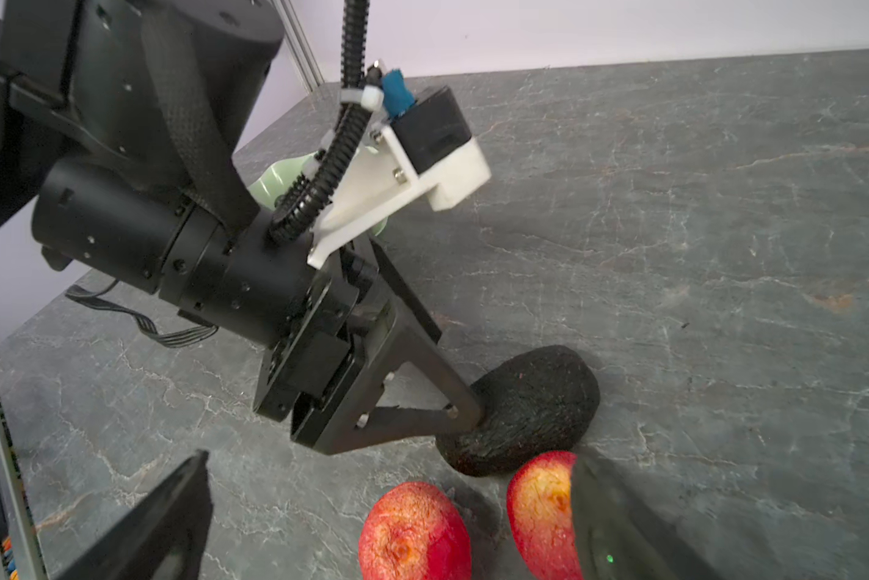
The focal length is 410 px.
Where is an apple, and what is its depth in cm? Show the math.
Pixel: (412, 544)
Edges: (358, 553), (470, 553)
Size in pixels = 470 - 358 = 112 px
Physical size ~ 5.2 cm
Distance = focal length * physical size / size in pixels = 410 * 5.2 / 112 = 19.0 cm
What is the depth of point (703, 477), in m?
0.205
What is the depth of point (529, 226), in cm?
36.9
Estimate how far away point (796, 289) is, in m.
0.251
